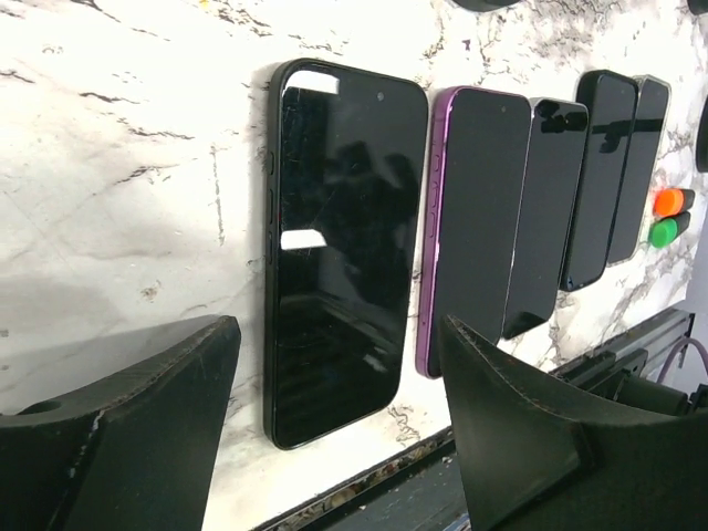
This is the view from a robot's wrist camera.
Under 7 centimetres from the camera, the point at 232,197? no
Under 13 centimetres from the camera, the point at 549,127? no
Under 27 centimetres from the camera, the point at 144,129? yes
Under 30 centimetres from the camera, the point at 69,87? yes
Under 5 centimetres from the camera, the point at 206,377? no
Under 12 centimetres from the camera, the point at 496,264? no
